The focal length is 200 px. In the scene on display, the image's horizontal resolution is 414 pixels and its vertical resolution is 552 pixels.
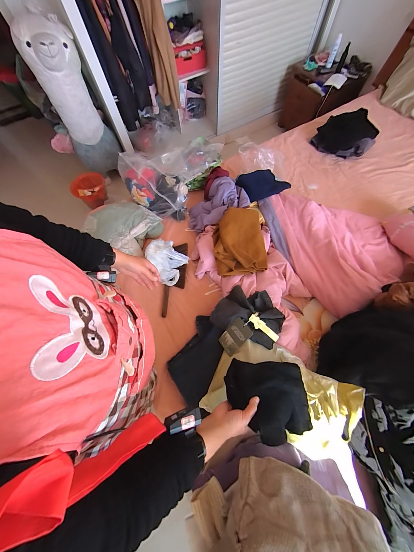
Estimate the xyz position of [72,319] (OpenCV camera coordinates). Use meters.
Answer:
(-0.170, 0.055, 0.250)

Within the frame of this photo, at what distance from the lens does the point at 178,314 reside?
2.774 feet

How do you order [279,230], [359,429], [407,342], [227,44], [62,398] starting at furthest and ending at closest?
[227,44] → [279,230] → [359,429] → [407,342] → [62,398]

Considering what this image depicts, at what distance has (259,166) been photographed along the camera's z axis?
3.710 feet

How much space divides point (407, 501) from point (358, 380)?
292 millimetres

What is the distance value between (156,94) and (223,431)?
6.836ft

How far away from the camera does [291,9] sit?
54.83 inches

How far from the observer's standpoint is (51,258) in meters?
0.26

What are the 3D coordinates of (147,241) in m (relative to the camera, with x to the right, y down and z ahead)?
(-0.298, -0.170, 0.989)

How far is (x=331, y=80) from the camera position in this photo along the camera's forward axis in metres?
1.60

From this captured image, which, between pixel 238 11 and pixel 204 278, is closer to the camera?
pixel 204 278

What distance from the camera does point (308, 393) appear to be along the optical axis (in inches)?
24.54

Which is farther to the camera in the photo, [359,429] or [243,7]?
[243,7]

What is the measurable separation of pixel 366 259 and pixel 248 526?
91.5 centimetres

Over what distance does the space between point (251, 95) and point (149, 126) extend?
95.7 centimetres

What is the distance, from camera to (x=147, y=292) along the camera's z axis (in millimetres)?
870

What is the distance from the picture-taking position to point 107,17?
995mm

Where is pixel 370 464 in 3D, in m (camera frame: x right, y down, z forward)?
(0.465, 0.535, 0.563)

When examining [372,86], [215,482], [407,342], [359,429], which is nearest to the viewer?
[215,482]

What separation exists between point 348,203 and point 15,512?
1.44 metres

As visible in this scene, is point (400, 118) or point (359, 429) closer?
point (359, 429)

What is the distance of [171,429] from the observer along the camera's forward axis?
0.38 m

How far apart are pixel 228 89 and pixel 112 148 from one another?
3.540ft
